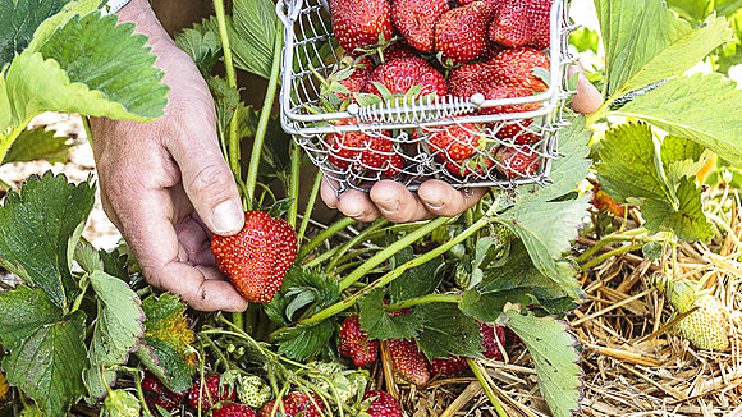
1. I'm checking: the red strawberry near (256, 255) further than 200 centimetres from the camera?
No
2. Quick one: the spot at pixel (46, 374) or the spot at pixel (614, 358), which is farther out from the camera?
The spot at pixel (614, 358)
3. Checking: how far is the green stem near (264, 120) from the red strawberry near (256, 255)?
8.2 centimetres
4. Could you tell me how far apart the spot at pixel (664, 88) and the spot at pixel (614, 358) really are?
18.1 centimetres
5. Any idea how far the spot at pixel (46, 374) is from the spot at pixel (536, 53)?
28.0 centimetres
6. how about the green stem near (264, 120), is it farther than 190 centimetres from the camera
No
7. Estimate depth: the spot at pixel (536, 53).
80.7 centimetres
